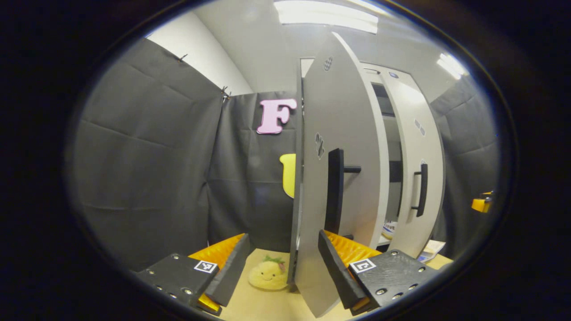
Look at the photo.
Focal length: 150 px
(1) Who's farther from the camera here, pixel column 401, row 170 or pixel column 215, row 115?
Solution: pixel column 215, row 115
(2) For this image, determine the depth of pixel column 233, row 132. In cm, please. No need to be exact.
Solution: 123
(3) Tell me if pixel column 279, row 187 is nearer to the camera than 56 cm.
Solution: nope
(4) Give me the depth of pixel column 249, row 157. In cm, please. No need to be exact.
Solution: 116
(5) Quick one: depth of pixel column 290, row 186? In cm, please. No need to be exact.
Solution: 105
